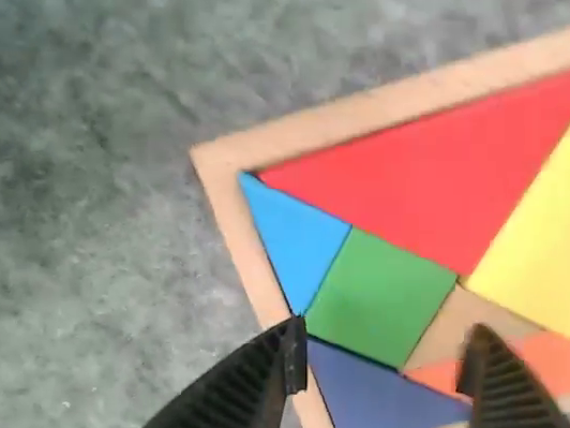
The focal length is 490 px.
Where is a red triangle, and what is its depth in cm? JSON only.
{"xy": [434, 182], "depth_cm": 13.4}
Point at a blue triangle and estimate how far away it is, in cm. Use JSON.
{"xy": [376, 407], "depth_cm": 15.6}
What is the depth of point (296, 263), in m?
0.14
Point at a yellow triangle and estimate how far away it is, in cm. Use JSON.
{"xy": [553, 267], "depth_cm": 14.3}
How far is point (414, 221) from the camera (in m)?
0.14
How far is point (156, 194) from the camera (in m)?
0.13
